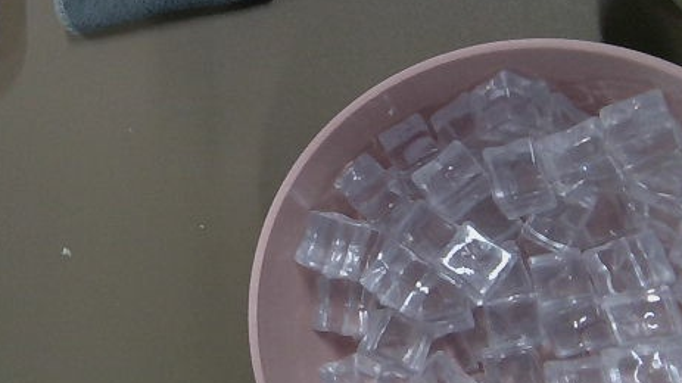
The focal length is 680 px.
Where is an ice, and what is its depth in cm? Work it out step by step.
Pixel: (336, 246)
Edges: (304, 234), (368, 257)
Size in pixels = sqrt((368 - 304)^2 + (257 - 234)^2) = 68 px
Actual size ≈ 2.9 cm
Depth = focal length * actual size / size in pixels = 680 * 2.9 / 68 = 29.0 cm
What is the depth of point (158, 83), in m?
0.377
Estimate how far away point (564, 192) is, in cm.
25.8
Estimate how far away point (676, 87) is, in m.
0.225
